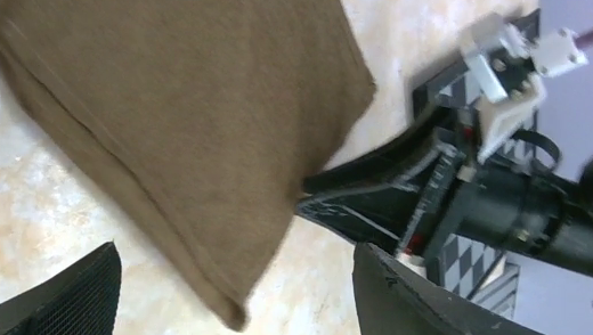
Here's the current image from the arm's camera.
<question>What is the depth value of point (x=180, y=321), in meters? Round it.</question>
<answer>Depth: 0.32 meters.</answer>
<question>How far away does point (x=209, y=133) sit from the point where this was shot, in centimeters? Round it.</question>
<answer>That's 31 centimeters.</answer>
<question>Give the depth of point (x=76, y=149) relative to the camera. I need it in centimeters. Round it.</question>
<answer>About 24 centimeters.</answer>
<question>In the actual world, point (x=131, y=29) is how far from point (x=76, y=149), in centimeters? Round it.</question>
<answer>Somewhere around 7 centimeters.</answer>
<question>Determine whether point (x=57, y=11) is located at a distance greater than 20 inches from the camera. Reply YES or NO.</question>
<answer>NO</answer>
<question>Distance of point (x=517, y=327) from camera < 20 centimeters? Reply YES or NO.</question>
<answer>YES</answer>
